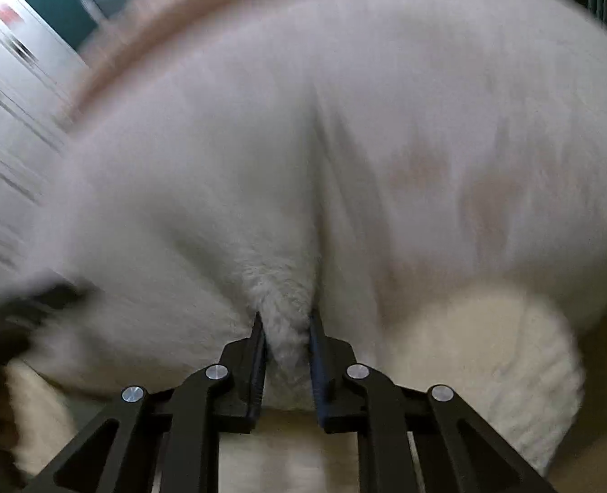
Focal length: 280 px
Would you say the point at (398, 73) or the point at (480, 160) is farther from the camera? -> The point at (398, 73)
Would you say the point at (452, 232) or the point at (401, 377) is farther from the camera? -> The point at (452, 232)
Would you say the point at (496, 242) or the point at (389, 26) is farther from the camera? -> The point at (389, 26)
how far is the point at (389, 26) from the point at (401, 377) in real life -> 416mm
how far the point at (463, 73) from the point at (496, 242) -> 192mm
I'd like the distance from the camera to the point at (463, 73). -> 212mm
